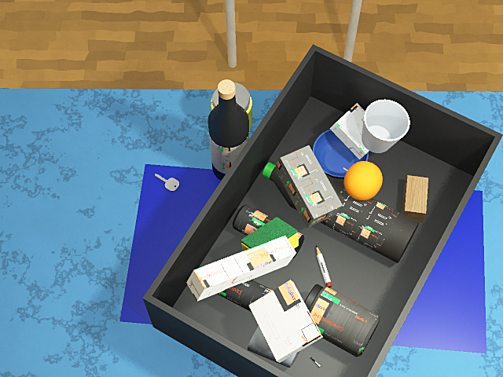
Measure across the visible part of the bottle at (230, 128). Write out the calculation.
Actual span ≈ 7.2 cm
Opposite edges: (209, 131), (248, 127)
Span in the image = sqrt((248 - 209)^2 + (131 - 127)^2) = 39 px
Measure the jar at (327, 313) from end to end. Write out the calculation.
Actual span ≈ 13.2 cm
Opposite edges: (304, 301), (370, 337)
Span in the image = sqrt((370 - 304)^2 + (337 - 301)^2) = 75 px
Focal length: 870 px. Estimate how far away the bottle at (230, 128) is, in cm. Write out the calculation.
Distance = focal length * actual span / span in the image = 870 * 7.2 / 39 = 160.6 cm
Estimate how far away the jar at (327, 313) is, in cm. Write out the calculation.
Distance = focal length * actual span / span in the image = 870 * 13.2 / 75 = 153.1 cm
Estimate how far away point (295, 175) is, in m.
1.59
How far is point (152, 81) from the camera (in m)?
2.88
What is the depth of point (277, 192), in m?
1.74
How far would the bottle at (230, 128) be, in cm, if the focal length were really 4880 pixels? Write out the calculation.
Distance = focal length * actual span / span in the image = 4880 * 7.2 / 39 = 900.9 cm
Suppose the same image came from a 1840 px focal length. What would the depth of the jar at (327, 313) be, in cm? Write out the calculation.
Distance = focal length * actual span / span in the image = 1840 * 13.2 / 75 = 323.8 cm
